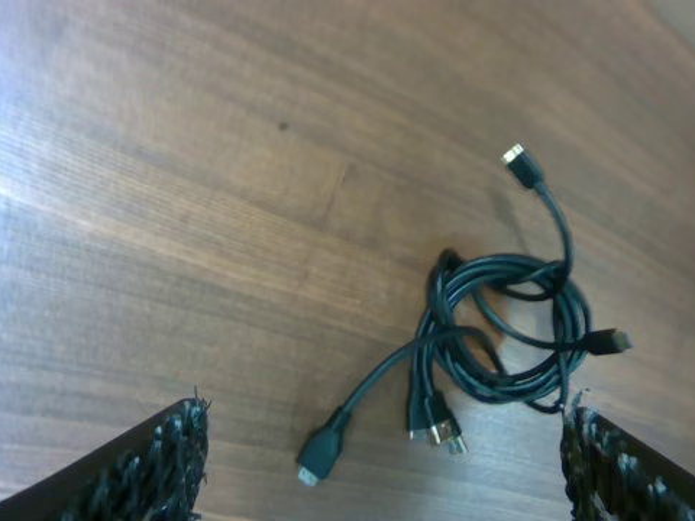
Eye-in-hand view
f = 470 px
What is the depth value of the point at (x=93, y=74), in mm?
256 mm, roughly.
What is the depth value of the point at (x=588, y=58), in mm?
397 mm, roughly.
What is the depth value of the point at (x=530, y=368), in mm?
354 mm, roughly.
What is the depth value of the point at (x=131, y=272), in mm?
257 mm, roughly.
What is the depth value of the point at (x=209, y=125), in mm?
275 mm, roughly.
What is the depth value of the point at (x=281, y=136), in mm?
291 mm, roughly.
